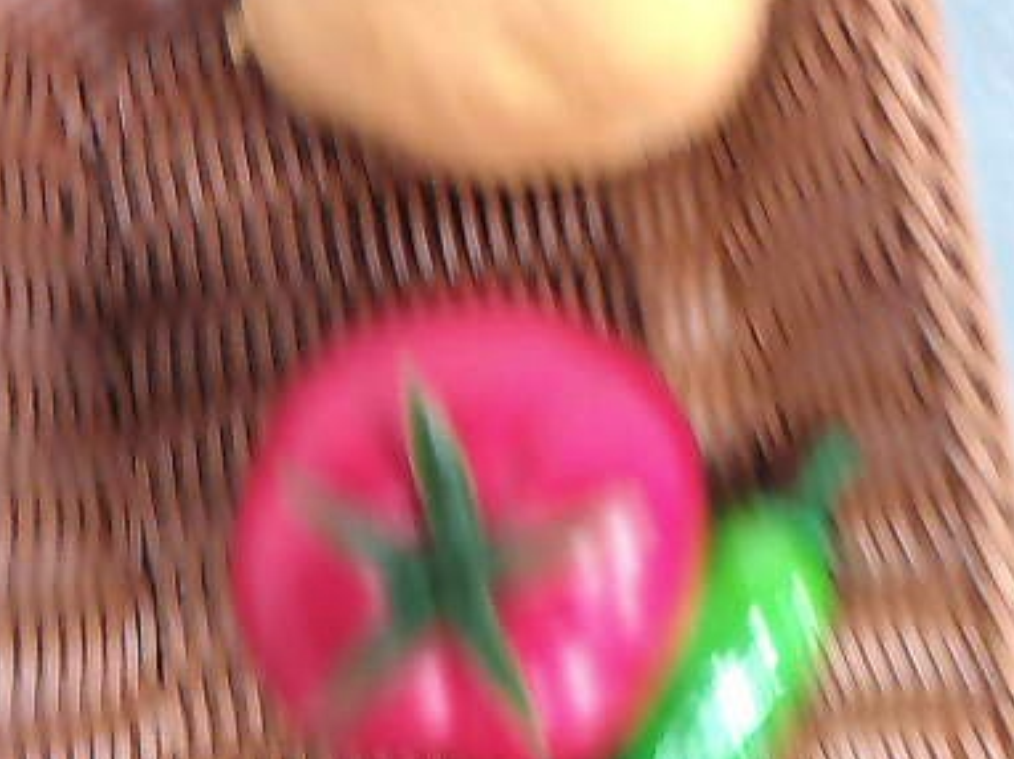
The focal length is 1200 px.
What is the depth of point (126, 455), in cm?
24.9
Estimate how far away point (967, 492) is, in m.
0.21
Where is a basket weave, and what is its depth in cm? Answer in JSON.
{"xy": [65, 242], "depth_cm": 24.3}
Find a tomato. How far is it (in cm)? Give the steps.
Location: (471, 540)
Endpoints: (248, 480), (695, 597)
Span in pixels = √((695 − 248)² + (597 − 480)²) = 462 px
Physical span ≈ 7.5 cm
Distance from the camera = focal length × physical span / span in pixels = 1200 × 7.5 / 462 = 19.5 cm
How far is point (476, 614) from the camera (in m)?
0.18
